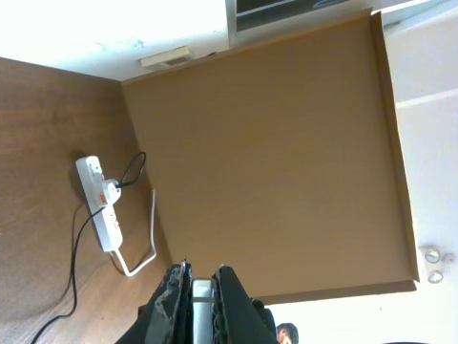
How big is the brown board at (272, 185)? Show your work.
Real size ≈ 83.7 cm
Opposite edges: (250, 46), (292, 300)
Apparent size = √((292 - 250)² + (300 - 46)²) = 257 px
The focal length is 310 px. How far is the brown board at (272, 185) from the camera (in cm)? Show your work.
Depth = focal length × real size / apparent size = 310 × 83.7 / 257 = 101.0 cm
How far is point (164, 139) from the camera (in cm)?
101.8
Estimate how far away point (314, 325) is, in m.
2.87
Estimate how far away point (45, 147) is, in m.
0.54
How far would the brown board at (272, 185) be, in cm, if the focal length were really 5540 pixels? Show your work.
Depth = focal length × real size / apparent size = 5540 × 83.7 / 257 = 1804.3 cm
